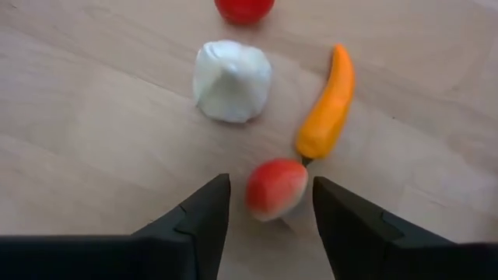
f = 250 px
Query: Looking at this frame, should the TCP go left to align with the white bulb at column 232, row 73?
Result: Yes.
Query: What left/right and up/down correction puts the small red-capped mushroom at column 277, row 182 dead ahead of the jaws, in mm?
Result: About 0 mm to the right and 5 mm up.
Query: How far in the gripper's pointing direction does the white bulb at column 232, row 73 lie beyond the fingertips, in mm?
Result: That'd be 6 mm.
Query: What's the image-vertical offset of the white bulb at column 232, row 73 from the gripper's line in the wrist camera, in mm?
Result: Looks like 46 mm up.
